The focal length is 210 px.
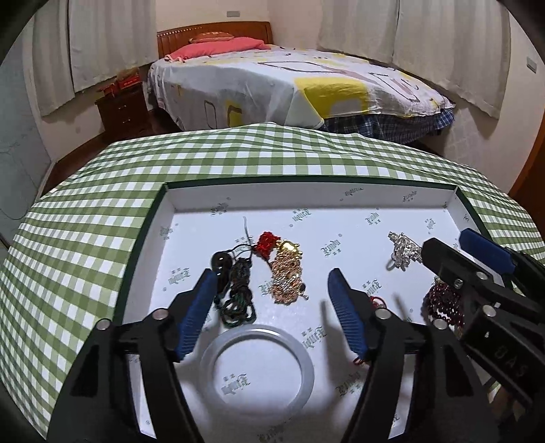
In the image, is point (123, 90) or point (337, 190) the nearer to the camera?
point (337, 190)

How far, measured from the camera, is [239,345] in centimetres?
11.4

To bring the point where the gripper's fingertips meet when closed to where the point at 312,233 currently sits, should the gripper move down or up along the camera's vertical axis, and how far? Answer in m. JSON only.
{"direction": "up", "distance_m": 0.024}

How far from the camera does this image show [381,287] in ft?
0.456

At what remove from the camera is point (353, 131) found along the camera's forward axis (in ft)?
1.443

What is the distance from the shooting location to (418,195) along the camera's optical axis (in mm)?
186

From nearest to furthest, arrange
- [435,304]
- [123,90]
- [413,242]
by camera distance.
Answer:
[435,304], [413,242], [123,90]

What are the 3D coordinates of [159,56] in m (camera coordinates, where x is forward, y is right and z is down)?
(1.306, -1.066, -1.539)

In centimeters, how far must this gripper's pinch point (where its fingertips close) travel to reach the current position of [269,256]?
2.7

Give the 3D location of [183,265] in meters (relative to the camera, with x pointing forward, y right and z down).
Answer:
(0.151, -0.070, 0.036)

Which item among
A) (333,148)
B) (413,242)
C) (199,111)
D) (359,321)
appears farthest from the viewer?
(199,111)

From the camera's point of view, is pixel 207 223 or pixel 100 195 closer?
pixel 207 223

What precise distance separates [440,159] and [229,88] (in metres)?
0.531

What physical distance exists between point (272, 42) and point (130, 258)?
2.790m

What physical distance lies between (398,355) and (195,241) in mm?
160

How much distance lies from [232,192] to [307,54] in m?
1.370

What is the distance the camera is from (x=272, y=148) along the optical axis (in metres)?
0.267

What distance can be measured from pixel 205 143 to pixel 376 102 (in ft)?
1.440

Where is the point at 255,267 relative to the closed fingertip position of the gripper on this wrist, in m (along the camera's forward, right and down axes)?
(0.022, -0.012, 0.000)

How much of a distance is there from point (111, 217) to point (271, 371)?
0.718 ft

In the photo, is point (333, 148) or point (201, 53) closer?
point (333, 148)

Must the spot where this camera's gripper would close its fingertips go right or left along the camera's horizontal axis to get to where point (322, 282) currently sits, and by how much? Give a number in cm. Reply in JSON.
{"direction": "right", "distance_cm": 3.6}

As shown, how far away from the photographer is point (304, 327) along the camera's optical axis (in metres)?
0.123

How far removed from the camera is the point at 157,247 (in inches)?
5.95

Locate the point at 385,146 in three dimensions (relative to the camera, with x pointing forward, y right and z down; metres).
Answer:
(0.332, 0.209, -0.136)

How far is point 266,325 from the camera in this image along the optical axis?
11.6 cm

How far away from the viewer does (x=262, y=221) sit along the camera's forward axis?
0.181 metres
